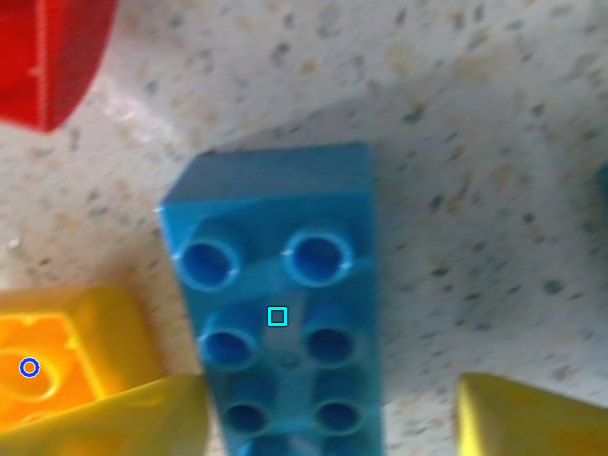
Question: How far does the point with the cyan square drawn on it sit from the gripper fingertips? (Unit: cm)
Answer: 2.4 cm

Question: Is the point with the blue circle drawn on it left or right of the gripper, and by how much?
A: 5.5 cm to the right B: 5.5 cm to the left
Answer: B

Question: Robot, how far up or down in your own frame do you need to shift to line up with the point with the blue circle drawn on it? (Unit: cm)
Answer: 0.7 cm up

